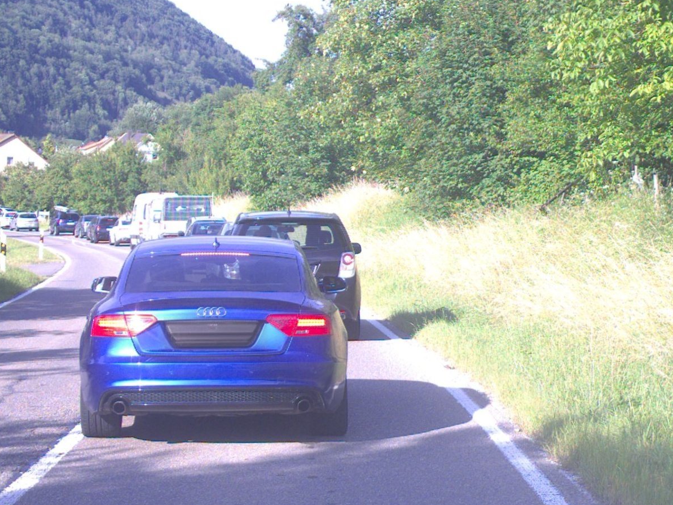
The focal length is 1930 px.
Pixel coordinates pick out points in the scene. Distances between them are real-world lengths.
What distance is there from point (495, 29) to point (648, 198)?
13.7 metres

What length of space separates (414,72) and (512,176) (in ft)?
21.1

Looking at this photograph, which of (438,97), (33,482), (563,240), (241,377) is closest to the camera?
(33,482)

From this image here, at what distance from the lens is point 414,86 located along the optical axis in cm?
5636

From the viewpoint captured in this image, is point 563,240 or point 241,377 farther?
point 563,240

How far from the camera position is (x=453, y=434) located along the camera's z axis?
13754 millimetres

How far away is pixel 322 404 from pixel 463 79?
1525 inches

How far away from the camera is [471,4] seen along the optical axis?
167 ft

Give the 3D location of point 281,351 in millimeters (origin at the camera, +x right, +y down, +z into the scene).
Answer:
(-349, 634, 12419)

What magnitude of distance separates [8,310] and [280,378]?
1920 centimetres

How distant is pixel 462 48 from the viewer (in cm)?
5122

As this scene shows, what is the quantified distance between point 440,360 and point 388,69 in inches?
1508

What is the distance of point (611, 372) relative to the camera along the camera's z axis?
56.9 ft

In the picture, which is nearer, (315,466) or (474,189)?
(315,466)

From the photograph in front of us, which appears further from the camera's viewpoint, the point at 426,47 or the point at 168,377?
the point at 426,47

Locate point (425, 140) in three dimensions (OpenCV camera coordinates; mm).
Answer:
(2503, -3115, 54213)

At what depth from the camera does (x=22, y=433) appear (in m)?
13.8

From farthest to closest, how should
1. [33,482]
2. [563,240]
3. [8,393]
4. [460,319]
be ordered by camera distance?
[563,240], [460,319], [8,393], [33,482]

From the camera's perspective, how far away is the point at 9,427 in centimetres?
1418

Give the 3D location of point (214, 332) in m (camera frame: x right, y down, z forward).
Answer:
(-0.78, 0.50, 12.37)

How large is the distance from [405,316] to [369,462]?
55.3 feet

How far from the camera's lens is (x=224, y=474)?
11.5 m

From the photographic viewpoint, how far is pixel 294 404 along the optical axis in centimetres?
1239
